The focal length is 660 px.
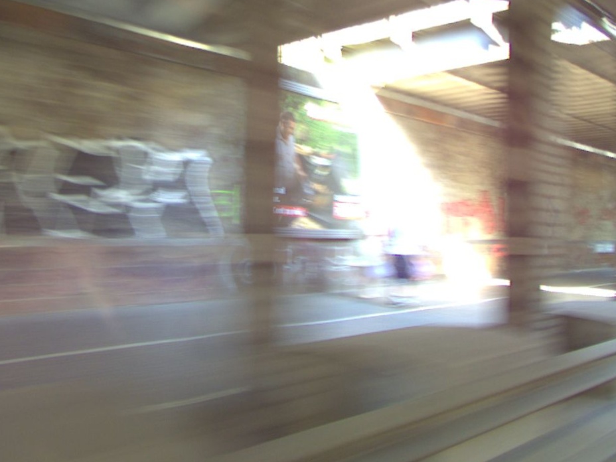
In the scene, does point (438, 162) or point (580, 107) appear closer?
point (438, 162)

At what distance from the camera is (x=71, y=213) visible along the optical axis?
9214mm

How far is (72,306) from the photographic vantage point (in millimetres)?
9050

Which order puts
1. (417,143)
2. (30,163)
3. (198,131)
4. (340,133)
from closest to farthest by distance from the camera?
(30,163)
(198,131)
(340,133)
(417,143)

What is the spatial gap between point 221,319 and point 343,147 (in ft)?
20.0

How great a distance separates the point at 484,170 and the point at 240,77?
675 inches

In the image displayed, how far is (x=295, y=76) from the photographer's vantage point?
3284 mm

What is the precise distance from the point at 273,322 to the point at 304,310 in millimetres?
1404

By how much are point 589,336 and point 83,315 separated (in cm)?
599

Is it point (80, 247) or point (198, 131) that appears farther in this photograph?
point (198, 131)

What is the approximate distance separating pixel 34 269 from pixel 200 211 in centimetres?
337

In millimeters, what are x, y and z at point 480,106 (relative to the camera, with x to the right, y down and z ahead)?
(4435, -3162, 18709)

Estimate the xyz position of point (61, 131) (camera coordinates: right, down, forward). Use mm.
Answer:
(-3526, -1397, 9034)

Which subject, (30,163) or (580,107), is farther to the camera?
(580,107)

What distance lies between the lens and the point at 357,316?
10.1m

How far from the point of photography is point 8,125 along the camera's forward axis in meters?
8.41

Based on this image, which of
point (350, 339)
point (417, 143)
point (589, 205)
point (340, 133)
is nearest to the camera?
point (350, 339)

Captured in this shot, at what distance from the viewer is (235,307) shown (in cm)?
1039

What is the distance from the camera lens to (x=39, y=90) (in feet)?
28.8

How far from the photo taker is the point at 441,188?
17.8 metres

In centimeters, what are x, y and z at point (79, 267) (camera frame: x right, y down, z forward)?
(-328, 51, 914)

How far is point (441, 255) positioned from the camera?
17.4m

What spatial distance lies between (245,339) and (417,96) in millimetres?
10510
